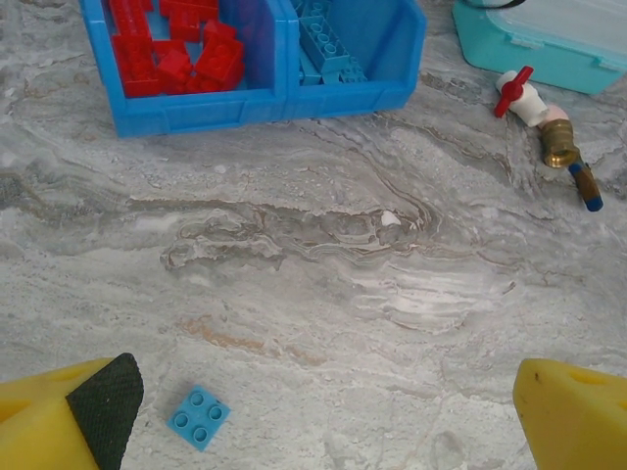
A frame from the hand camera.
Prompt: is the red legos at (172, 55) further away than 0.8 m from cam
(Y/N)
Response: N.

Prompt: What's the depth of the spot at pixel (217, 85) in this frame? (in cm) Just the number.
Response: 37.9

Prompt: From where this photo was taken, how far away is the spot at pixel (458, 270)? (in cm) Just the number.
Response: 40.1

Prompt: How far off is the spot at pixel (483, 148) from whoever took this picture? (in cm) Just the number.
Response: 49.5

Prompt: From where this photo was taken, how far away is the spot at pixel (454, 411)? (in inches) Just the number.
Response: 13.2

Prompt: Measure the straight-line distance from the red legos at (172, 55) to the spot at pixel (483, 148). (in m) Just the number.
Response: 0.382

